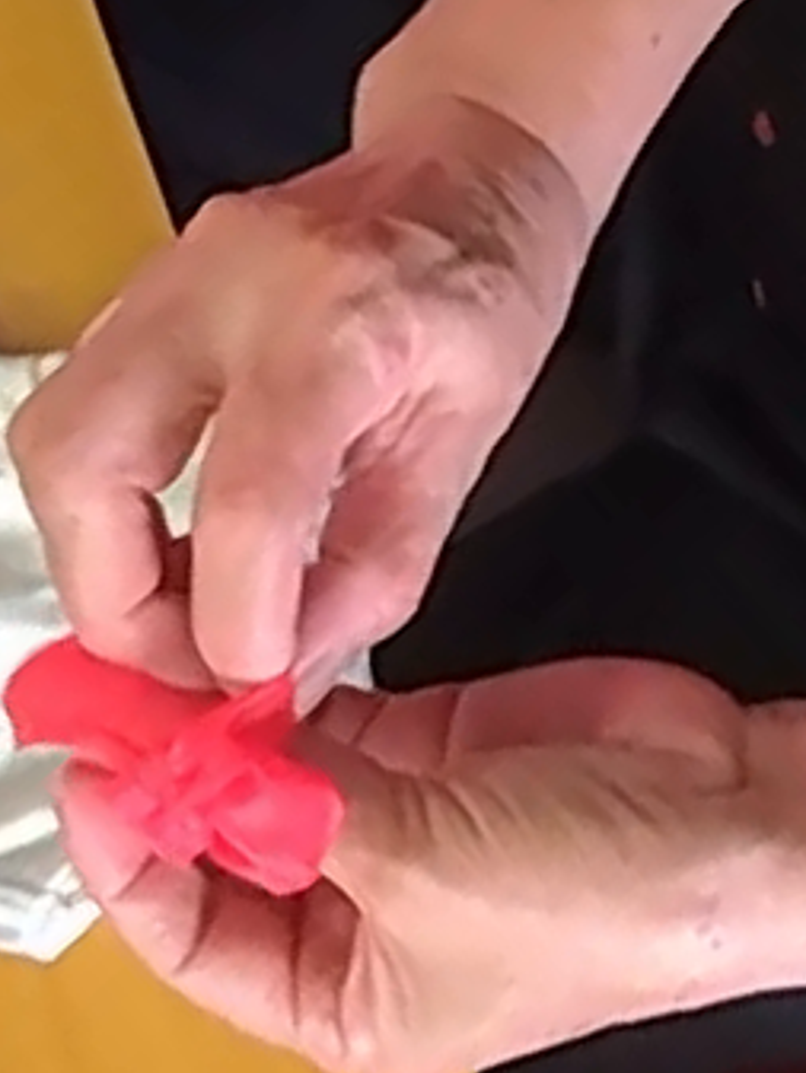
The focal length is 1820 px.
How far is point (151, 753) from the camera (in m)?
0.303
